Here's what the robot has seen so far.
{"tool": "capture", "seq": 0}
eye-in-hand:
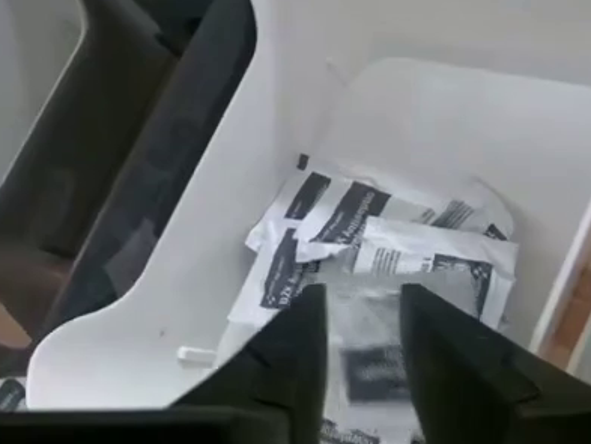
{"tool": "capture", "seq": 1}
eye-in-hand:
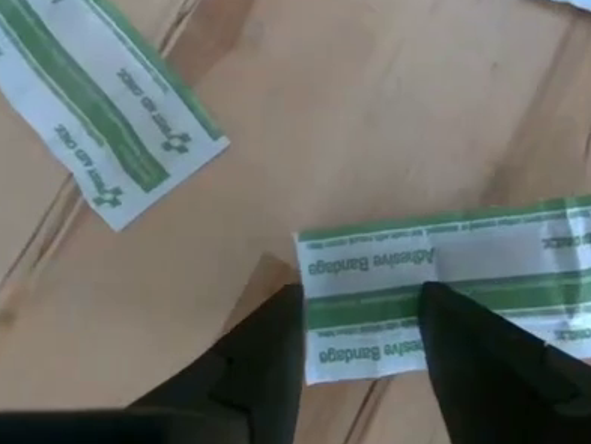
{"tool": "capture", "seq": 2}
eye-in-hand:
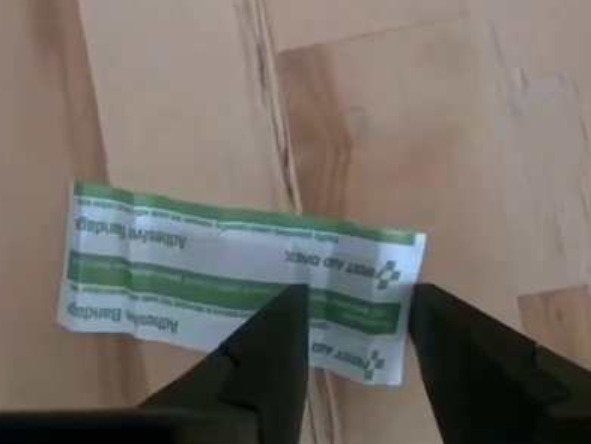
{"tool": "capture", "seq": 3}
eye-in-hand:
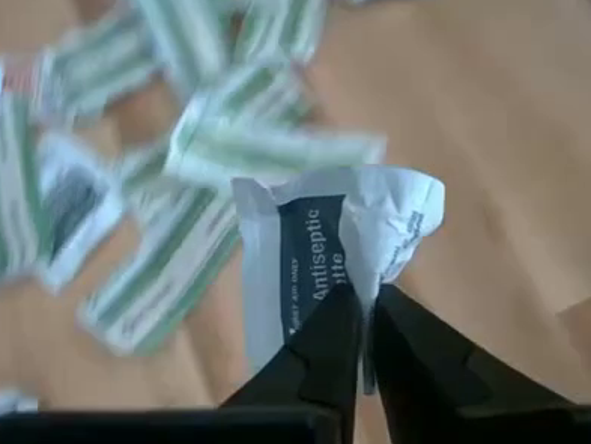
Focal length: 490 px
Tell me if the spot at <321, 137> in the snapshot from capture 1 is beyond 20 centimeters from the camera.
no
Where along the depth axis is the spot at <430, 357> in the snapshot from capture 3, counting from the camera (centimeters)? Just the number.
7.0
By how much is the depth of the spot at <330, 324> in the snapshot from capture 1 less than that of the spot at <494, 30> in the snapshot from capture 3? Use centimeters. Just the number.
12.5
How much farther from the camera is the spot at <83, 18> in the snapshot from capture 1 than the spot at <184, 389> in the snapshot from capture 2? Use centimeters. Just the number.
3.2
